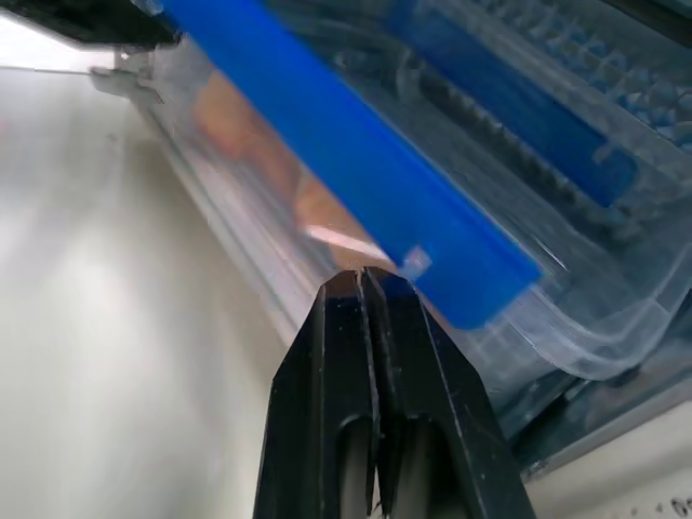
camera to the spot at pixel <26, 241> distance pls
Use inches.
7.2
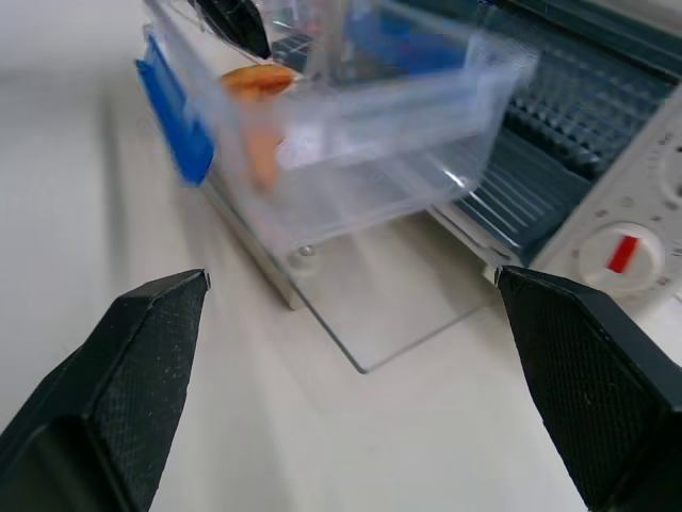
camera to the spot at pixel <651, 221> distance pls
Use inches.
8.4
